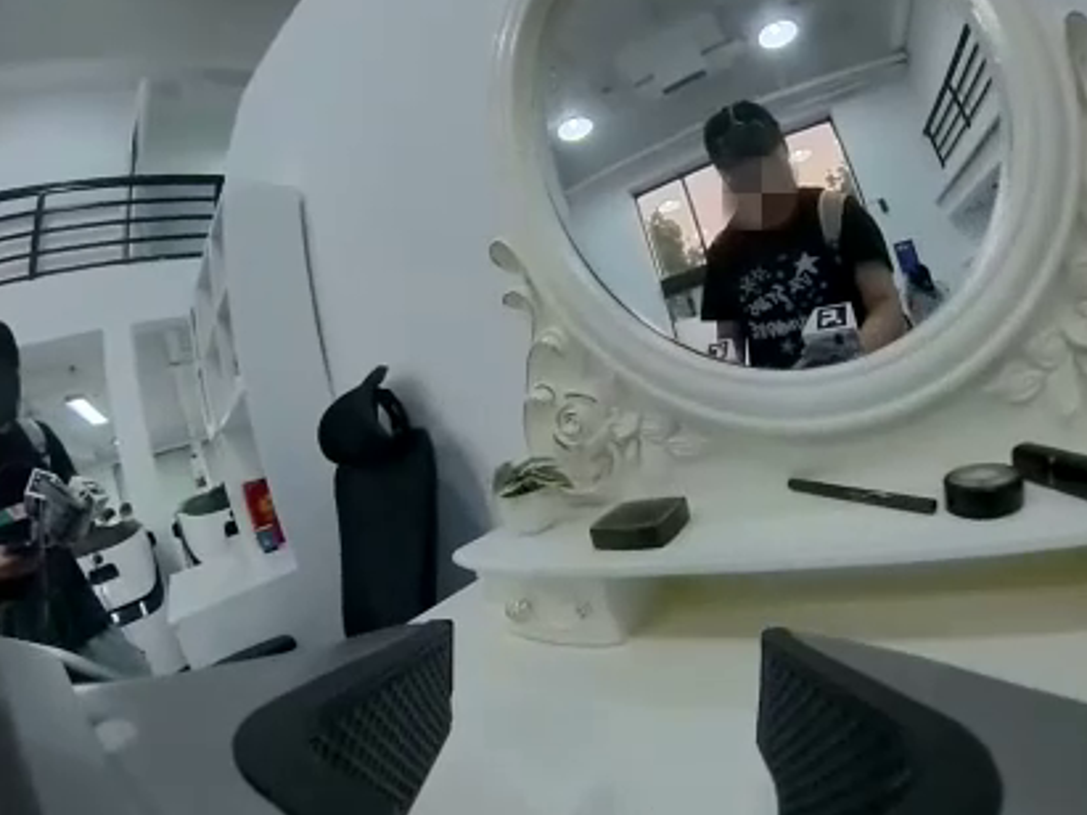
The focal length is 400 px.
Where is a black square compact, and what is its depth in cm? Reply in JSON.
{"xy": [644, 522], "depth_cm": 29.5}
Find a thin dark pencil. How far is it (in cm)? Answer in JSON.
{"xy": [860, 496], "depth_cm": 25.6}
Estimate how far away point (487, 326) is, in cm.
59.7
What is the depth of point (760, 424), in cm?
31.4
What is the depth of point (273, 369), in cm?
90.3
